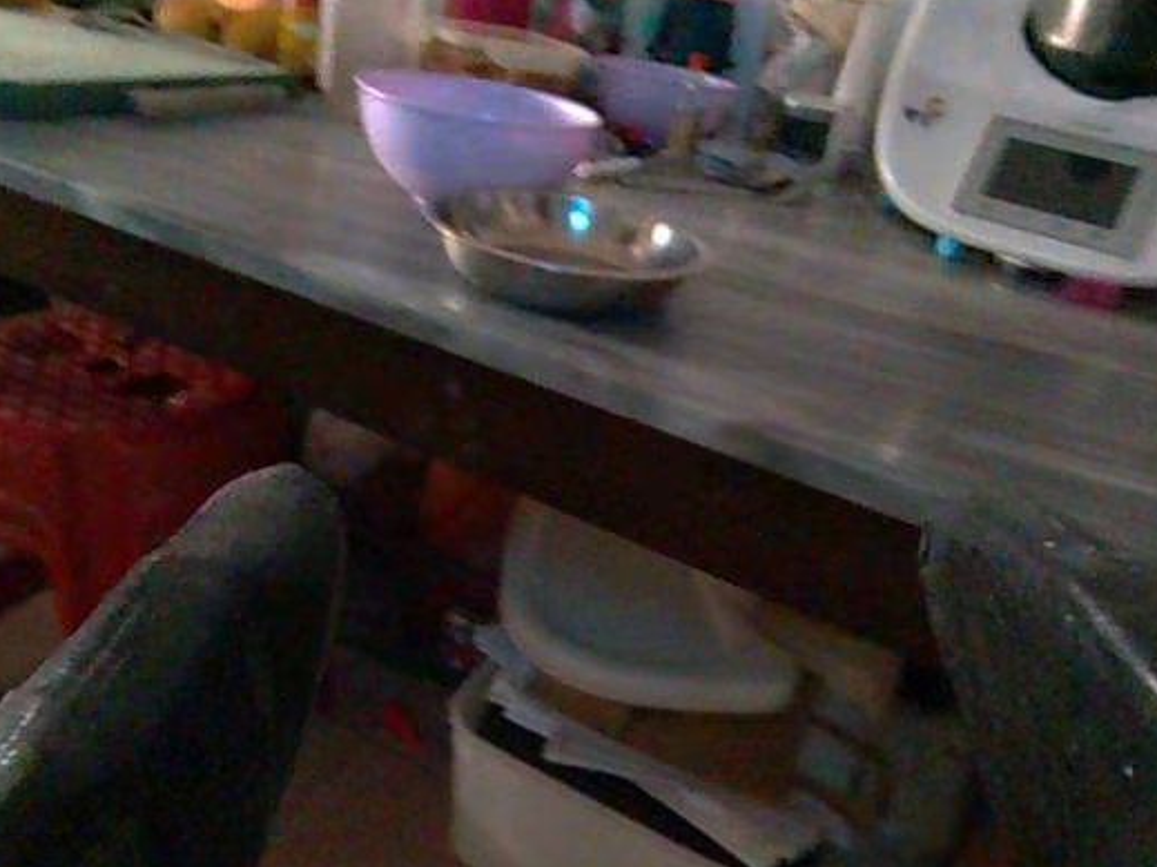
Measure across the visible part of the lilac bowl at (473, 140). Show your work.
Physical size ≈ 12.9 cm
Opposite edges: (366, 131), (590, 151)
Size in pixels = √((590 - 366)² + (151 - 131)²) = 225 px
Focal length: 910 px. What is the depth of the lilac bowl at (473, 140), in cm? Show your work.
Depth = focal length · physical size / size in pixels = 910 · 12.9 / 225 = 52.2 cm
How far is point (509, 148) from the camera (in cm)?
48.7
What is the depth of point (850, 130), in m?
0.85
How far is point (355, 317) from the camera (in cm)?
43.0
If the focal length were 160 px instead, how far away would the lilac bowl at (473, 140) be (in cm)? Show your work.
Depth = focal length · physical size / size in pixels = 160 · 12.9 / 225 = 9.2 cm
